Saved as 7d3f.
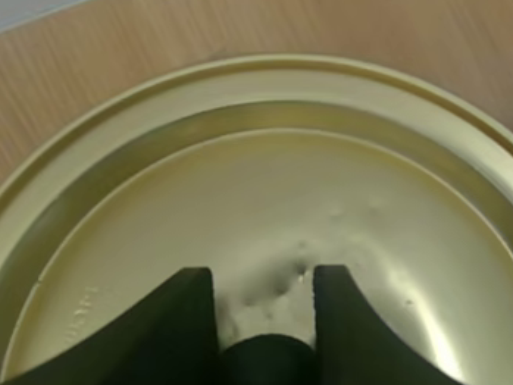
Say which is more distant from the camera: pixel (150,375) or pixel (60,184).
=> Pixel (60,184)
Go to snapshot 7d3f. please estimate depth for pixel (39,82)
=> About 29.2 centimetres
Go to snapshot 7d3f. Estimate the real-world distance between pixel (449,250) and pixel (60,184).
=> About 10.5 centimetres
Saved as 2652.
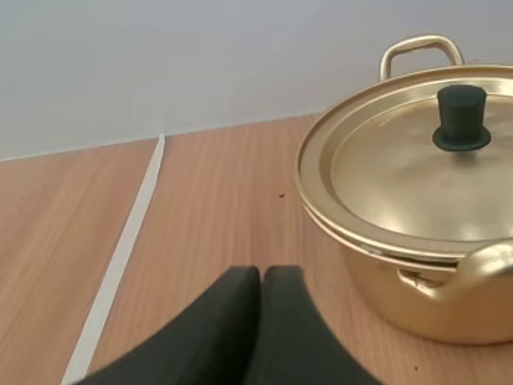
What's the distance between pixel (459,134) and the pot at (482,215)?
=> About 4.9 centimetres
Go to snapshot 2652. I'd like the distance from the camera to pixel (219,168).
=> About 45.5 centimetres
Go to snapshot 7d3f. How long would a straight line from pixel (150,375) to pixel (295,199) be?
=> About 8.0 centimetres
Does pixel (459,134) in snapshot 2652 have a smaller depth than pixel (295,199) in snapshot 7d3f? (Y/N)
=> N
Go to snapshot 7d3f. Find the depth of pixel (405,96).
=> About 15.0 centimetres
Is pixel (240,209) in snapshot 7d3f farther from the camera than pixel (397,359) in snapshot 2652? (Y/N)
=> N
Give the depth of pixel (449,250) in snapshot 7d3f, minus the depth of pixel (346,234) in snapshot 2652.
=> -8.7 centimetres
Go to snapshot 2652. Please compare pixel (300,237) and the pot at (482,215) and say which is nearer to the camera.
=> The pot at (482,215)
